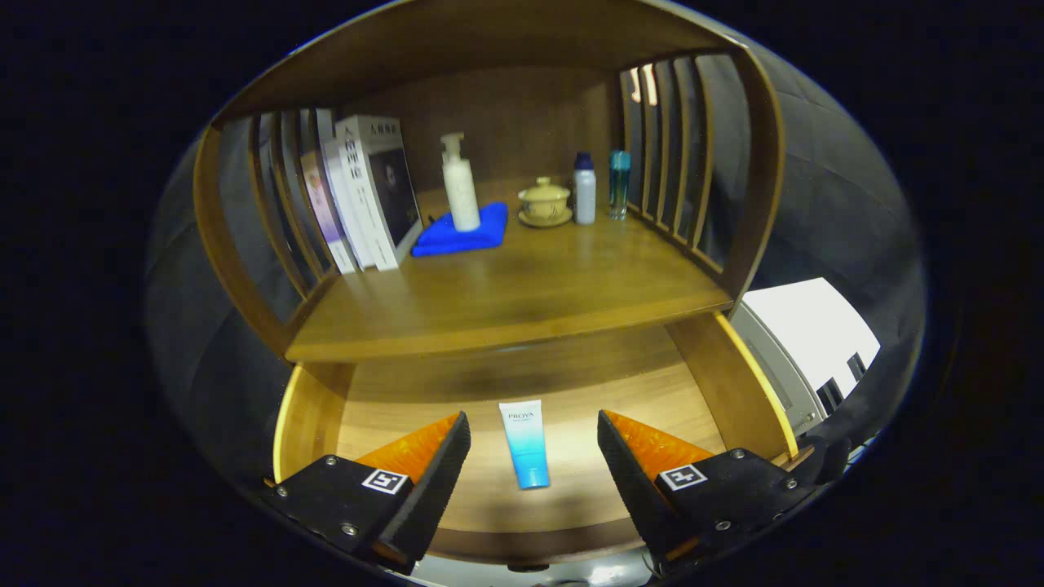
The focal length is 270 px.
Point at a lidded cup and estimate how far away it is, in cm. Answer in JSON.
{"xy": [544, 200], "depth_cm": 37.1}
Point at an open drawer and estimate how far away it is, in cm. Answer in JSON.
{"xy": [523, 392], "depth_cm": 30.9}
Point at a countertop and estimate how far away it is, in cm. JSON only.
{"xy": [505, 301], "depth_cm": 27.7}
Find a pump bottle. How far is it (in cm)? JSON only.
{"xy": [458, 183], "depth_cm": 34.5}
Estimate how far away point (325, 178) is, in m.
0.245
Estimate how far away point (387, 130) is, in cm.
27.6
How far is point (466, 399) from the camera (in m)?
0.305
